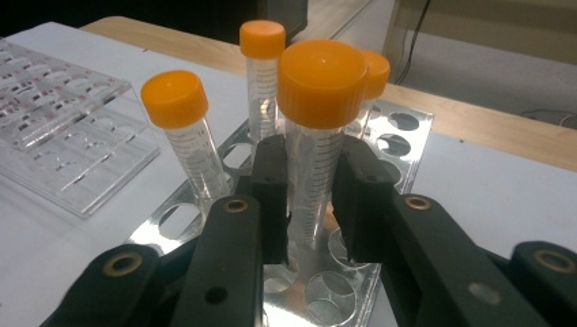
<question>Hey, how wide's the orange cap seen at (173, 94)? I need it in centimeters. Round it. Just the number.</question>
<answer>2</answer>
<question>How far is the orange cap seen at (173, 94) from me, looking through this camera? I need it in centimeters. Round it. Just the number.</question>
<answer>10</answer>
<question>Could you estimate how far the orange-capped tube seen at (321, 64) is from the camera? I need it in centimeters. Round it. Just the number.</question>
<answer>6</answer>
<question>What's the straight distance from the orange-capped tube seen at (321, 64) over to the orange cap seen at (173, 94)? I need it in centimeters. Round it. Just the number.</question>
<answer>6</answer>
